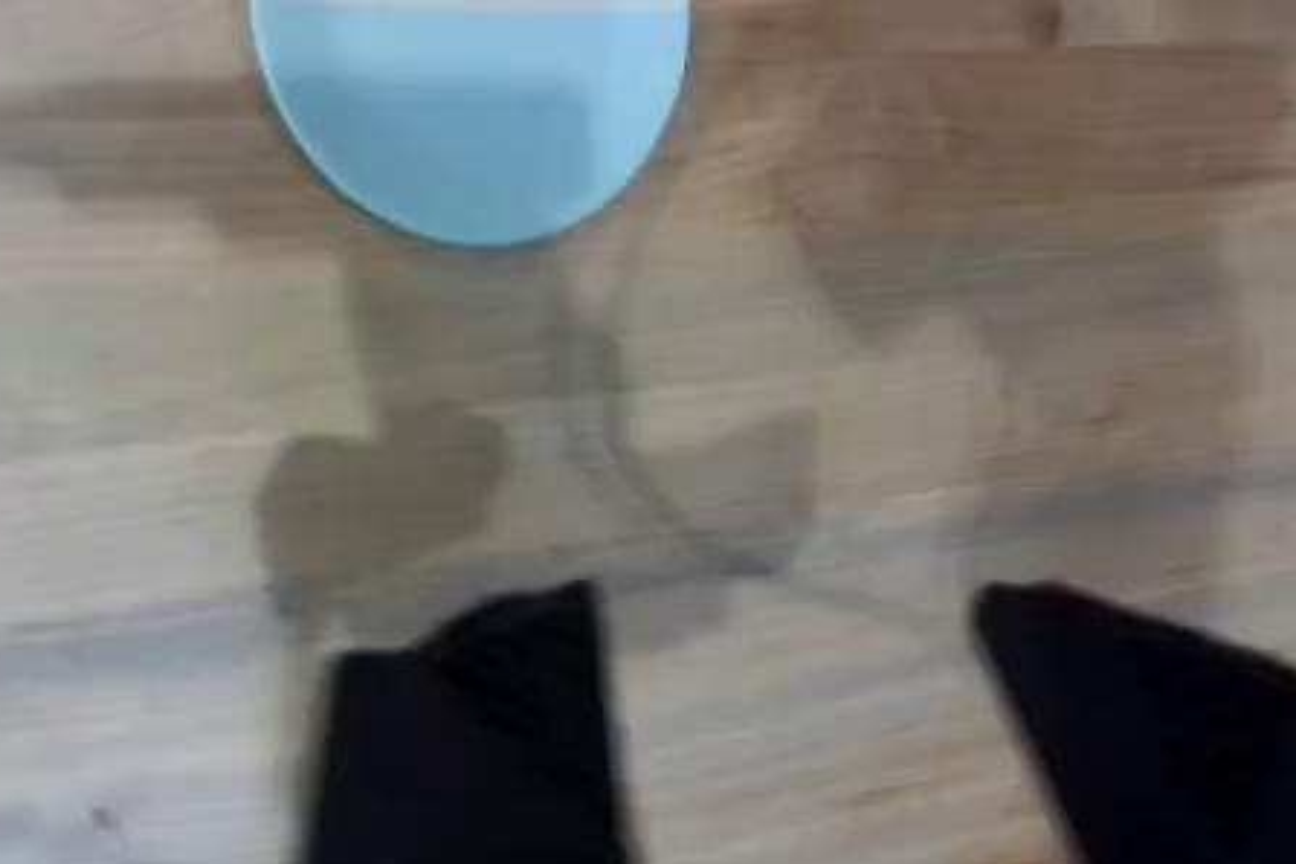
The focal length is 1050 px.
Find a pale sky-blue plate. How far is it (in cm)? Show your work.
Position in the image: (471, 117)
Edge pixels: (282, 124), (668, 124)
Apparent size = 668 - 282 = 386 px
Actual size ≈ 10.3 cm
Distance = focal length * actual size / apparent size = 1050 * 10.3 / 386 = 28.0 cm
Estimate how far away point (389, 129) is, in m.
0.276
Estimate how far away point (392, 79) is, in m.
0.273
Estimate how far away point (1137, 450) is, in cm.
37.5
